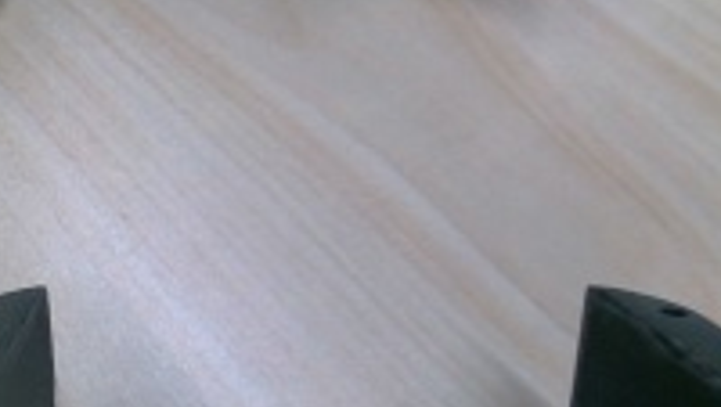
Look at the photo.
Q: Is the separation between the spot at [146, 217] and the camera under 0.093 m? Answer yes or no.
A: No.
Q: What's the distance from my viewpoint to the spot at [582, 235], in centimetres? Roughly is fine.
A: 13 cm.
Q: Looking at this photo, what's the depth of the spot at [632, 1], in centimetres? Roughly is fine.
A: 17 cm.
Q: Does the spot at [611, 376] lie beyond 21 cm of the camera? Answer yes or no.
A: No.
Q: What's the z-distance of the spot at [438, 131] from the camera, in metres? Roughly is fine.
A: 0.14 m.
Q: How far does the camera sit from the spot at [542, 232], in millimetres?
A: 133 mm.
